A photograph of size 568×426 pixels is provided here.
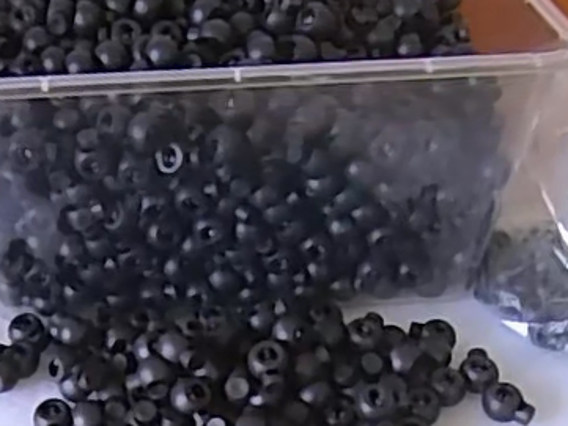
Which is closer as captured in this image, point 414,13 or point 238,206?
point 238,206

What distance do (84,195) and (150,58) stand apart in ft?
0.228

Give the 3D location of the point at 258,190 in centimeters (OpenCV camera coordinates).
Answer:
(-1.2, -1.0, 41.1)

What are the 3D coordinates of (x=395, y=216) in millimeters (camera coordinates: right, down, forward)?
(52, 2, 430)

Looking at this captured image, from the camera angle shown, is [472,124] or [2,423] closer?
[2,423]

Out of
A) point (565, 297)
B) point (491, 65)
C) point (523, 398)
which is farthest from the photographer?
point (565, 297)

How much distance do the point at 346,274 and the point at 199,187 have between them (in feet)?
0.314

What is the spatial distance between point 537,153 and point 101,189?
219 mm

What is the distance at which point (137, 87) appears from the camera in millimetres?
360

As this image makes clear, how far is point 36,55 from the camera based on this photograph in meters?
0.430

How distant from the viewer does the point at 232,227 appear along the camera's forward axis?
42.3cm

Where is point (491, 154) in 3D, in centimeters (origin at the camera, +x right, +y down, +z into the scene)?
(9.7, -2.7, 43.6)

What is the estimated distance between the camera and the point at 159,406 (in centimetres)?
37.8

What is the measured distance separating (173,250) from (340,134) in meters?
0.099

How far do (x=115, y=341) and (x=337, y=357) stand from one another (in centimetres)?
10.6

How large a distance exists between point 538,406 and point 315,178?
14.6 centimetres

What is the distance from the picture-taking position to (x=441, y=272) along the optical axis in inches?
18.07

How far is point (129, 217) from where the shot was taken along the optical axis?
1.359ft

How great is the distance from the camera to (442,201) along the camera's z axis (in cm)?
42.6

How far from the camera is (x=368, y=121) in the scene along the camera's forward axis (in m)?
0.407

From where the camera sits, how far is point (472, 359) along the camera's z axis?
0.426m

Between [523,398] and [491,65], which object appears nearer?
[491,65]

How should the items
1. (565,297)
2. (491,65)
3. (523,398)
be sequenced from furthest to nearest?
(565,297), (523,398), (491,65)
